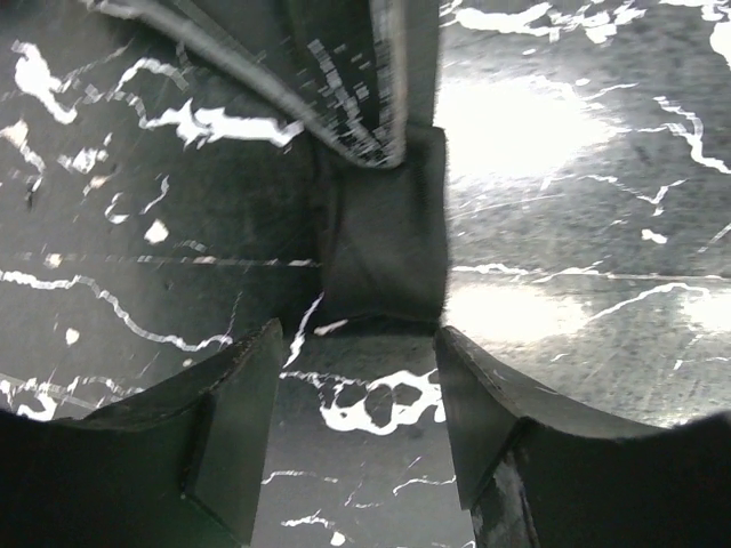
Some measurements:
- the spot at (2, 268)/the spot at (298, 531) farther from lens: The spot at (298, 531)
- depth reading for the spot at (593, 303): 15.6 centimetres
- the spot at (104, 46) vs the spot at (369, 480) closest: The spot at (104, 46)
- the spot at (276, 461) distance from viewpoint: 16.7 centimetres
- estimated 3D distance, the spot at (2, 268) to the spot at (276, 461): 11.5 centimetres
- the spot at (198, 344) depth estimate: 15.4 centimetres
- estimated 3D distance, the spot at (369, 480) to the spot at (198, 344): 8.3 centimetres
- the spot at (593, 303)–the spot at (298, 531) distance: 14.2 centimetres
